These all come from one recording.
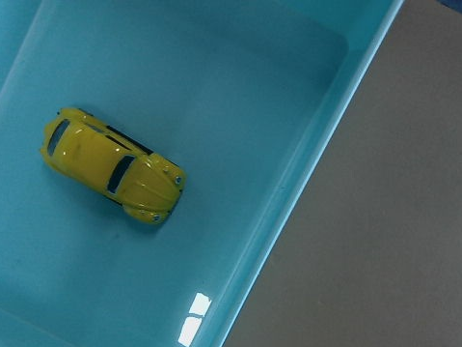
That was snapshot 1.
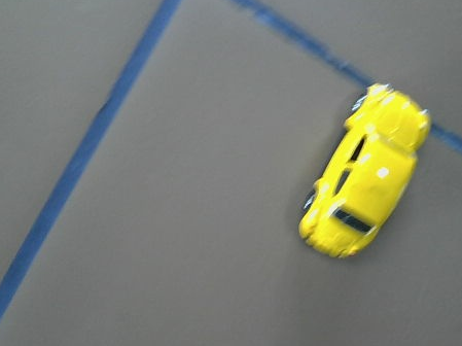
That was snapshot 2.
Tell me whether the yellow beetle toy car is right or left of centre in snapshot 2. Right.
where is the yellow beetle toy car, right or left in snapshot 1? Left.
